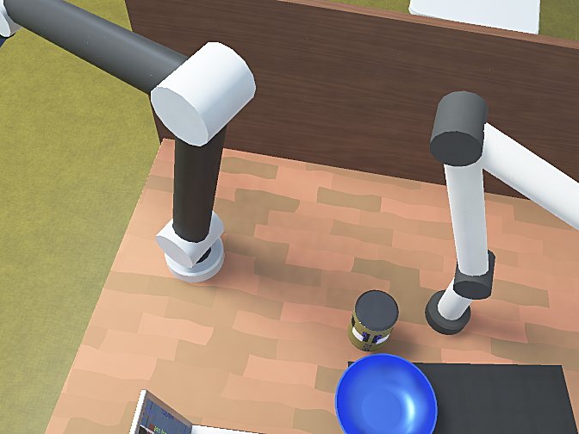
Input: The can seen at (372, 320) — depth? [cm] Round it.
Output: Depth: 92 cm.
Input: I want to know how far the surface at (143, 101) is from the camera. [cm] Round it.
Output: About 223 cm from the camera.
Input: What's the camera's distance to the bowl seen at (385, 397)? [cm] Round it.
Output: Maybe 96 cm.
